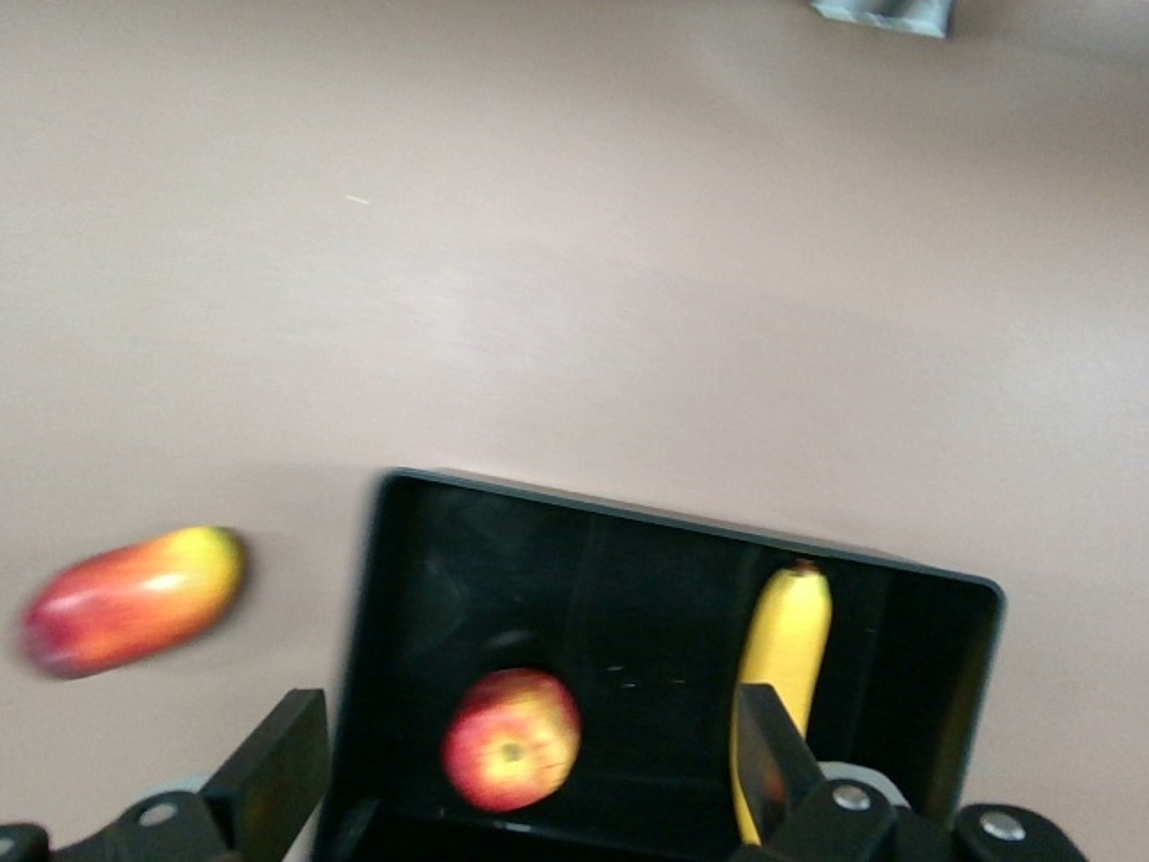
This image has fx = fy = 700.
Prompt: Sweeping across the picture rightward, which of the banana at (x=787, y=654) or the red-yellow apple at (x=512, y=737) gets touched last?
Response: the banana

Prompt: After rotating the image 180 degrees, does the banana at (x=787, y=654) appear to the left of the red-yellow apple at (x=512, y=737)?
Response: yes

